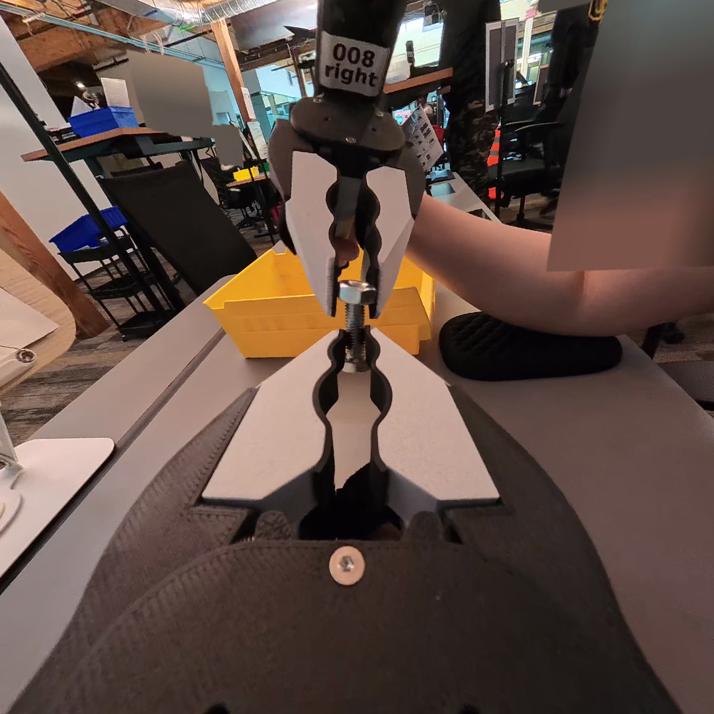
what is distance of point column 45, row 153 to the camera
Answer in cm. Approx. 182.6cm
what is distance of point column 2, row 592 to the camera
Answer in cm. Approx. 24.1cm
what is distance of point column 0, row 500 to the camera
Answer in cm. Approx. 30.9cm
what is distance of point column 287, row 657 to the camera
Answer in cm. Approx. 4.1cm
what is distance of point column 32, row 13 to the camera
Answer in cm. Approx. 350.7cm
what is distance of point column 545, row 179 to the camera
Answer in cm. Approx. 189.9cm
